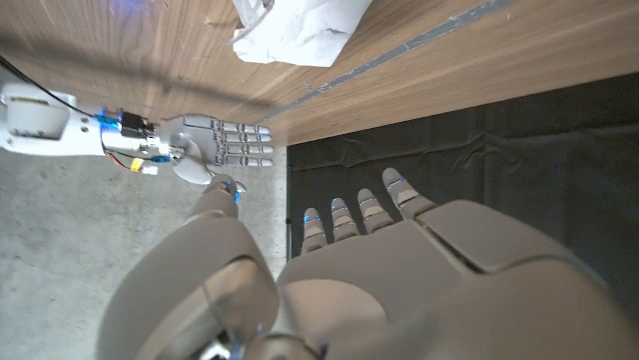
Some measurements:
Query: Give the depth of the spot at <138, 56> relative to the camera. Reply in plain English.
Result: The range from the camera to the spot at <138, 56> is 0.358 meters.
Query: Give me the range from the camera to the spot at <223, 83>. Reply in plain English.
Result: The camera is separated from the spot at <223, 83> by 0.431 meters.
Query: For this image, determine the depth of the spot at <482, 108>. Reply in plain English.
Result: The spot at <482, 108> has a depth from the camera of 0.429 meters.
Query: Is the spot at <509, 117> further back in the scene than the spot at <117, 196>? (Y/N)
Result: N
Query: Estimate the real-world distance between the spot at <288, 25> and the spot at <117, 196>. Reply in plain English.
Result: The spot at <288, 25> and the spot at <117, 196> are 0.869 meters apart.
